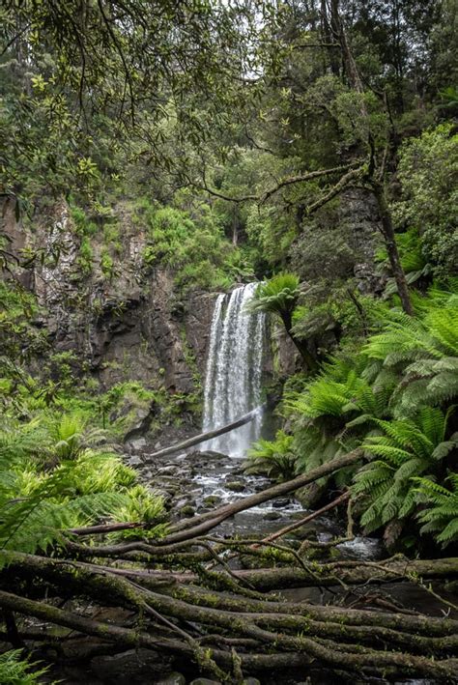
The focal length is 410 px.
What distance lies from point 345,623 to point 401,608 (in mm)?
433

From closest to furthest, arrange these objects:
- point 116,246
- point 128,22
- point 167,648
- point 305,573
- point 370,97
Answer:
point 167,648, point 305,573, point 128,22, point 370,97, point 116,246

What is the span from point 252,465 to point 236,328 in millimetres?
8495

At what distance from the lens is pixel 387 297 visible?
8133 millimetres

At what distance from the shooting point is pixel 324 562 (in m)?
2.88

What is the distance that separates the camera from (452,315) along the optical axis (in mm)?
4547

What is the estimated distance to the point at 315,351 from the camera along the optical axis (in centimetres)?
1104

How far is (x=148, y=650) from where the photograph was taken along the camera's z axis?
238 centimetres

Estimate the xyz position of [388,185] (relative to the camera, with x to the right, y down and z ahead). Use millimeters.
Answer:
(3793, -3736, 9844)

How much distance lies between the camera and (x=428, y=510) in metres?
3.61

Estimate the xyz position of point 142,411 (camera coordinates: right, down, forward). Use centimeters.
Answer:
(-362, 288, 1739)

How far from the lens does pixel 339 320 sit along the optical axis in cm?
863

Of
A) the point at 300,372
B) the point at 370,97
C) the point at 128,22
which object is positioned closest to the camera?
the point at 128,22

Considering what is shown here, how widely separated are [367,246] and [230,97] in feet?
19.5

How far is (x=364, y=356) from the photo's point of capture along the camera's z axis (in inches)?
265

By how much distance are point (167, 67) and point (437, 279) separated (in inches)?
215

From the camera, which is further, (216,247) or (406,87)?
(216,247)

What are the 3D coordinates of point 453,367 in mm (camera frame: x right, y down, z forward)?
(2006, 224, 3705)

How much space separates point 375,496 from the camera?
14.2ft

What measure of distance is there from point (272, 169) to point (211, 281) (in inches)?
389

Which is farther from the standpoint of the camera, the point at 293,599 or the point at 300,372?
the point at 300,372

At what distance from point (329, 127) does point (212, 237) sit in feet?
39.9

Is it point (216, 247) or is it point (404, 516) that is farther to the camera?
point (216, 247)
